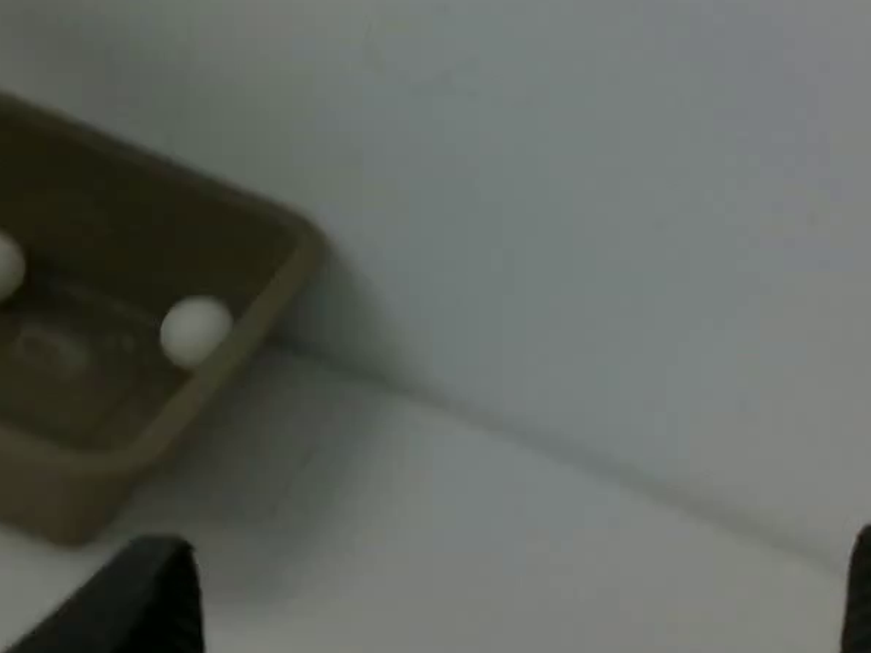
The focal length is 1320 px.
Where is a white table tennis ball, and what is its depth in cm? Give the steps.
Location: (186, 335)
Edge pixels: (165, 355), (220, 300)
Size in the image = √((220 - 165)² + (355 - 300)²) = 78 px
Physical size ≈ 3.9 cm
Depth = focal length · physical size / size in the image = 1320 · 3.9 / 78 = 66.0 cm
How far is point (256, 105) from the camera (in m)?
0.674
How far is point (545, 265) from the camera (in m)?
0.678
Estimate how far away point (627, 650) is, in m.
0.632
